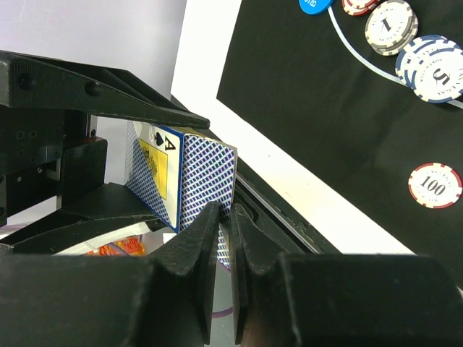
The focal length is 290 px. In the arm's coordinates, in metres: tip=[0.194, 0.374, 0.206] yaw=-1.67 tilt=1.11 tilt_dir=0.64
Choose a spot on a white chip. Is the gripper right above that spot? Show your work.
White chip: pixel (435, 183)
Where the gripper would land: (397, 174)
Error right in the image ~ 0.033 m
Error up in the image ~ -0.004 m
Image right, in the arm's axes = (cos(yaw), sin(yaw)) = (cos(-1.67), sin(-1.67)) = (-0.099, -0.995)
Image up, in the arm's axes = (-sin(yaw), cos(yaw)) = (0.995, -0.099)
Move = error right * image right + error up * image up = 0.033 * (-0.099, -0.995) + (-0.004) * (0.995, -0.099) = (-0.007, -0.032) m
New position = tip + move = (0.194, 0.374) + (-0.007, -0.032) = (0.187, 0.342) m
Distance to move = sqrt((-0.007)**2 + (-0.032)**2) = 0.033 m
Lined up (within 0.02 m)? 0.033 >= 0.02, so no
